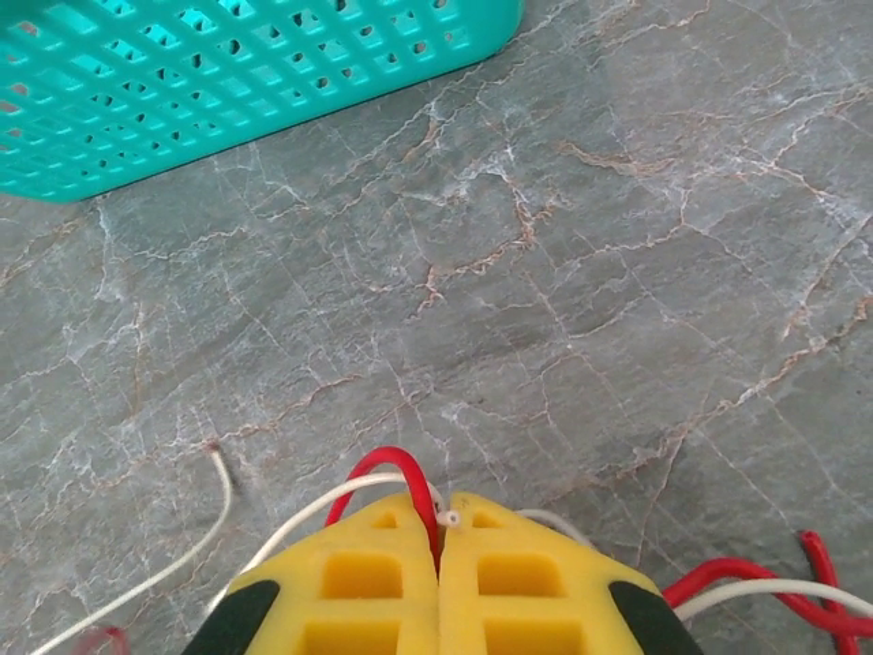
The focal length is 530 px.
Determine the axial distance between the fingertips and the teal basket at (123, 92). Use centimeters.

approx. 8.7 centimeters

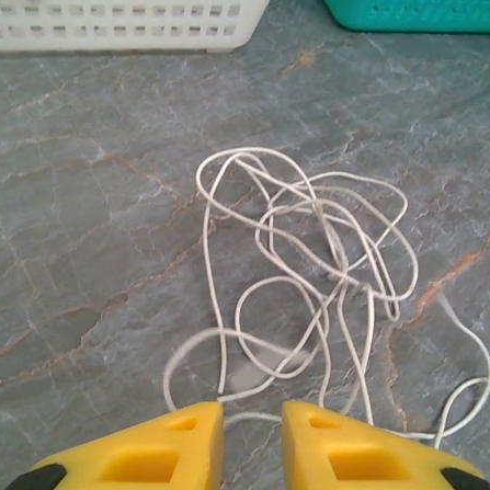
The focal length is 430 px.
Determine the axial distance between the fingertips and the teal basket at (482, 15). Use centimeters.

approx. 29.9 centimeters

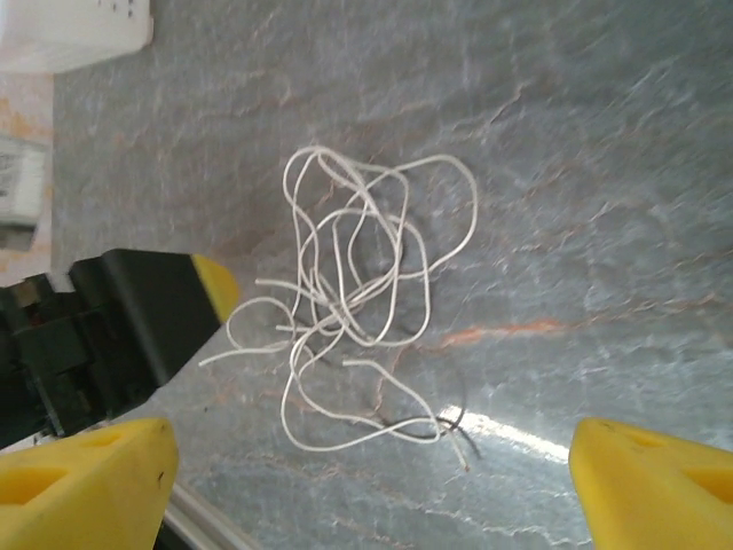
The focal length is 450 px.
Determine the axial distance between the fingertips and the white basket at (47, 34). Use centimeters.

approx. 26.3 centimeters

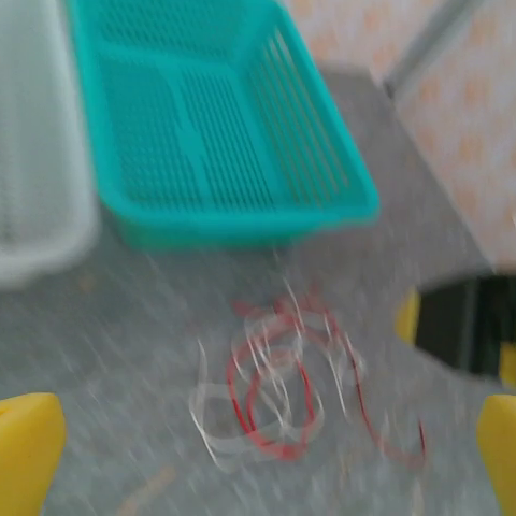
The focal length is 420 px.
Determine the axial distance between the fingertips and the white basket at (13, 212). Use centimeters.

approx. 26.4 centimeters

